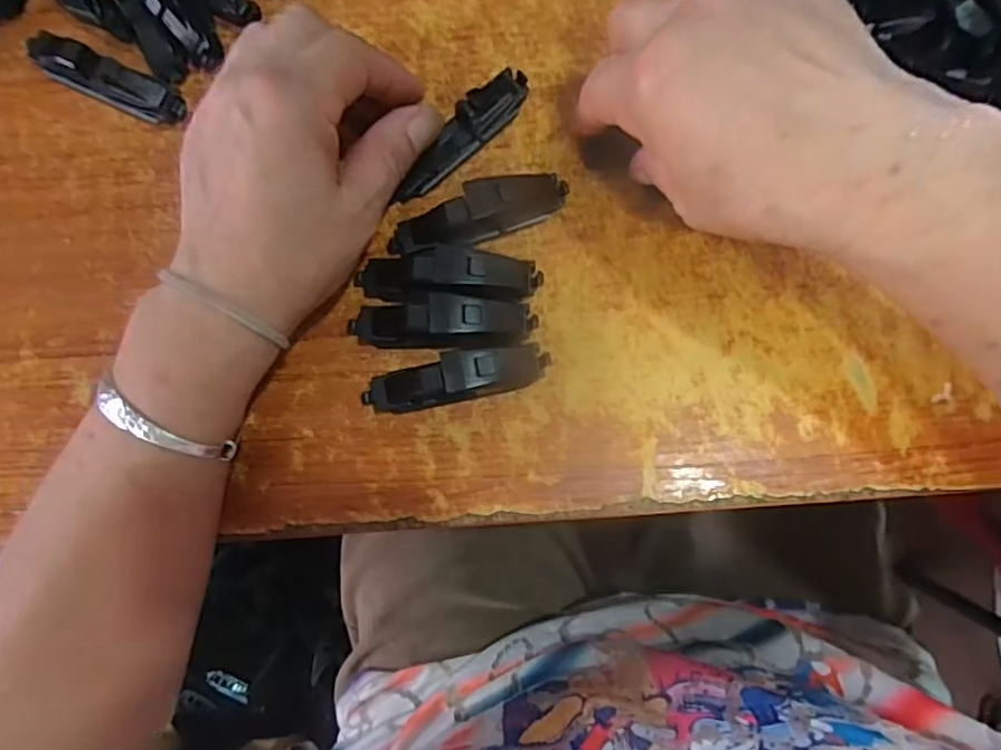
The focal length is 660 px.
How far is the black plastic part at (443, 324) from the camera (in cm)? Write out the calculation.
Edge pixels: (350, 322), (537, 322)
True span ~ 8.3 cm
Span in the image = 537 - 350 = 187 px
Depth = focal length * true span / span in the image = 660 * 8.3 / 187 = 29.3 cm
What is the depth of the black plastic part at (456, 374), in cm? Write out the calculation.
Edge pixels: (362, 397), (550, 357)
True span ~ 8.4 cm
Span in the image = sqrt((550 - 362)**2 + (397 - 357)**2) = 192 px
Depth = focal length * true span / span in the image = 660 * 8.4 / 192 = 28.9 cm
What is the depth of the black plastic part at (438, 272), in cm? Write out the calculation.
Edge pixels: (357, 277), (542, 276)
True span ~ 8.3 cm
Span in the image = sqrt((542 - 357)**2 + (277 - 276)**2) = 185 px
Depth = focal length * true span / span in the image = 660 * 8.3 / 185 = 29.6 cm
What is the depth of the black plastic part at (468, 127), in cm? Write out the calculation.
Edge pixels: (391, 203), (526, 76)
True span ~ 8.6 cm
Span in the image = sqrt((526 - 391)**2 + (203 - 76)**2) = 185 px
Depth = focal length * true span / span in the image = 660 * 8.6 / 185 = 30.7 cm
